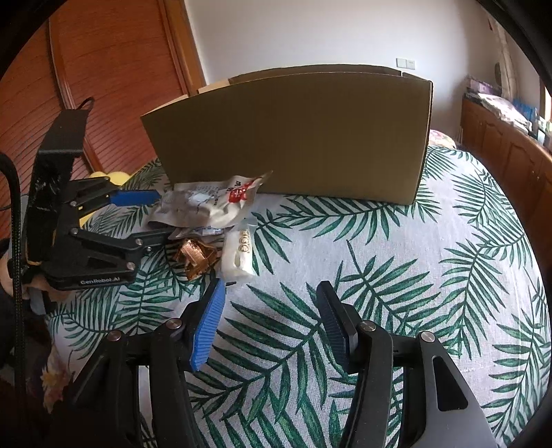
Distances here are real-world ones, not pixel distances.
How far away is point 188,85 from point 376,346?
140.0 cm

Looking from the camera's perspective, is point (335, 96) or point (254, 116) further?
point (254, 116)

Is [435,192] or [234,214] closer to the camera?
[234,214]

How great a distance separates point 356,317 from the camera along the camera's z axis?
79 millimetres

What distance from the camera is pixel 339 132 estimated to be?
153 mm

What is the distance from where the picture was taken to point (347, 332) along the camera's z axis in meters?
0.069

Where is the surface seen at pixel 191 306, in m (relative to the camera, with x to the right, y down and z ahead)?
(-0.037, 0.036, 0.090)

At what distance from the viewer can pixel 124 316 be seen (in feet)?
0.477

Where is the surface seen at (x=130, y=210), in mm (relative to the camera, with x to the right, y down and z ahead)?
(-217, -28, 278)

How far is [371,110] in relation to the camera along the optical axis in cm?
12.9

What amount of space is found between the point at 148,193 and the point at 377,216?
0.785 ft

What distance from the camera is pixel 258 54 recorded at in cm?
147.2

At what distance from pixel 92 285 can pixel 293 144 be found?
20.3 cm

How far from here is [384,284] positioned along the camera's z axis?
5.12 inches

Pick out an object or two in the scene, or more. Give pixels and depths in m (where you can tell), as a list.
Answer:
- tall box [303,138]: 0.168 m
- wooden sideboard [510,148]

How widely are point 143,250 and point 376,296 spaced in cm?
18.7

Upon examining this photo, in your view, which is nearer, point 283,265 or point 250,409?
point 250,409

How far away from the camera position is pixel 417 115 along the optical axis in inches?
4.55
